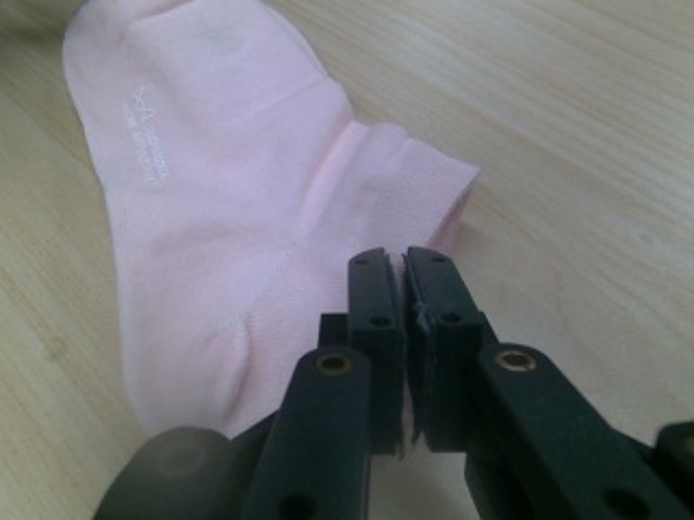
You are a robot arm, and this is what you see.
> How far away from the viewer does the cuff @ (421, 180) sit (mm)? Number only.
116
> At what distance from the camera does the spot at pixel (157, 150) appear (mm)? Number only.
143
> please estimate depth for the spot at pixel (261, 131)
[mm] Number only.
141
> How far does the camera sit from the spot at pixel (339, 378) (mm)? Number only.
64
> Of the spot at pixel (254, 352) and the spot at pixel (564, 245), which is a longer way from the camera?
spot at pixel (564, 245)
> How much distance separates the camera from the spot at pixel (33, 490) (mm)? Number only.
106
